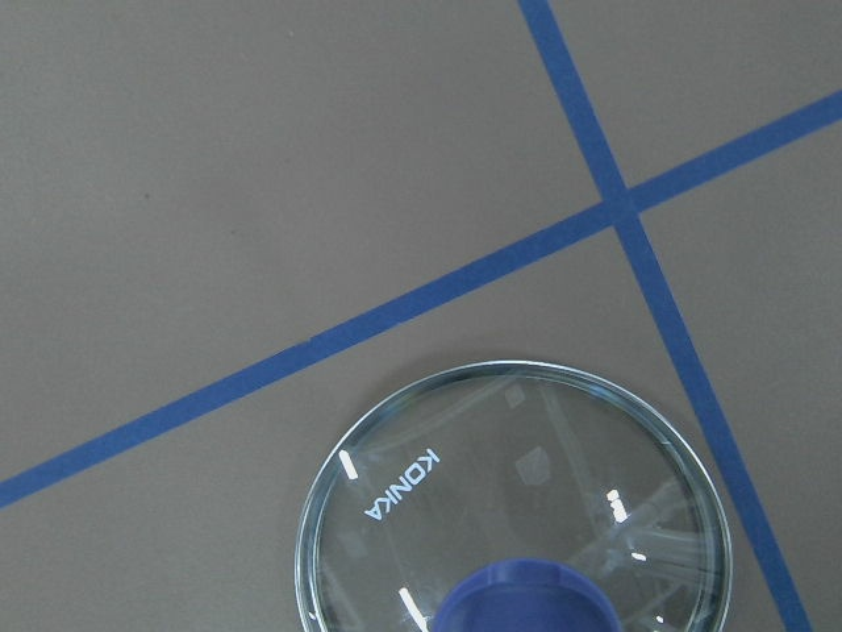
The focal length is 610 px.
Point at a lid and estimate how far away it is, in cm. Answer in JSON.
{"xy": [509, 494], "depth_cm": 25.4}
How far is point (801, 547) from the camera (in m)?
0.251
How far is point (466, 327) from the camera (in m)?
0.246
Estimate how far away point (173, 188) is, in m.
0.243
